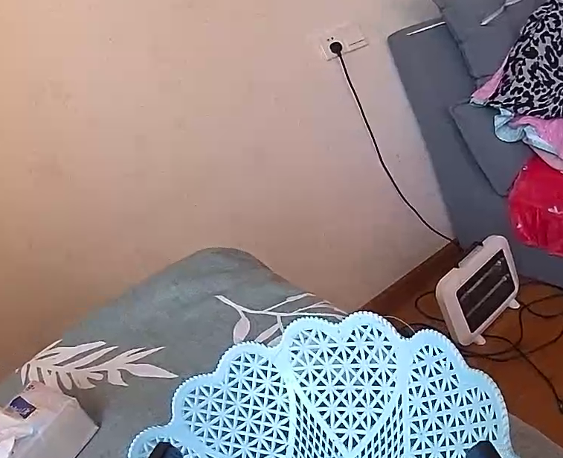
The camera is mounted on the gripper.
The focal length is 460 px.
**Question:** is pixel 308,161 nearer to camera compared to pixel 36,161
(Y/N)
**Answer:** N

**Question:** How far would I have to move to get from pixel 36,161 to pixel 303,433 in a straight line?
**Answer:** 110.7 cm

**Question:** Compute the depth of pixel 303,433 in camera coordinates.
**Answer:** 24.2 cm

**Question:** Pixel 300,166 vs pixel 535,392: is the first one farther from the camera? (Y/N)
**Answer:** Y

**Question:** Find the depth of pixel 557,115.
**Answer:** 107.9 cm

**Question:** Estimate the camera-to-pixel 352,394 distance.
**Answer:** 23.3 cm

